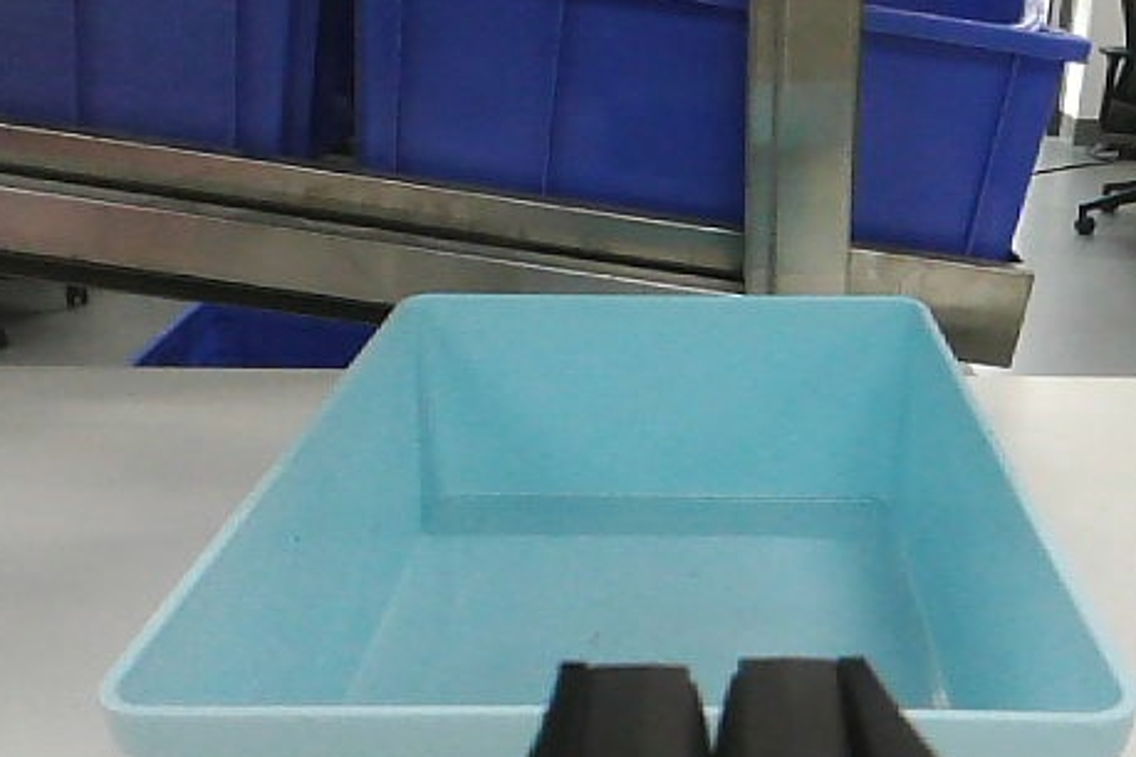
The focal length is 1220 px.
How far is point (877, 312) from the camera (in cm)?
53.9
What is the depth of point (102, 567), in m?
0.52
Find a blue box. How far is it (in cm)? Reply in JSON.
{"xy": [701, 483], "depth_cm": 57.3}
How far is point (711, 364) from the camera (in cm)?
55.0
